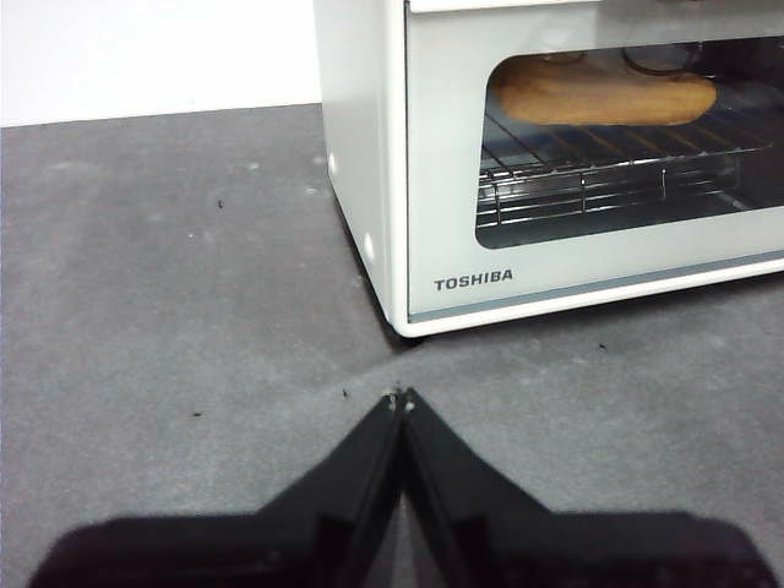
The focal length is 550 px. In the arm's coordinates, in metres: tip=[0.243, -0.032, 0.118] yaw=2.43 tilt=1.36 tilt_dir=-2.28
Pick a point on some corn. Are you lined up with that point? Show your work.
Corn: at (603, 97)
Going straight down, the gripper lands: below the picture
Error right in the picture ≈ 0.123 m
Error up in the picture ≈ 0.262 m
Picture right, in the arm's axes = (cos(yaw), sin(yaw)) = (cos(2.43), sin(2.43)) = (-0.757, 0.653)
Picture up, in the arm's axes = (-sin(yaw), cos(yaw)) = (-0.653, -0.757)
Move = error right × picture right + error up × picture up = 0.123 × (-0.757, 0.653) + 0.262 × (-0.653, -0.757) = (-0.264, -0.118) m
New position = tip + move = (0.243, -0.032) + (-0.264, -0.118) = (-0.021, -0.150) m
Distance to move = √((-0.264)² + (-0.118)²) = 0.289 m
Lined up (within 0.02 m)? 0.289 ≥ 0.02, so no
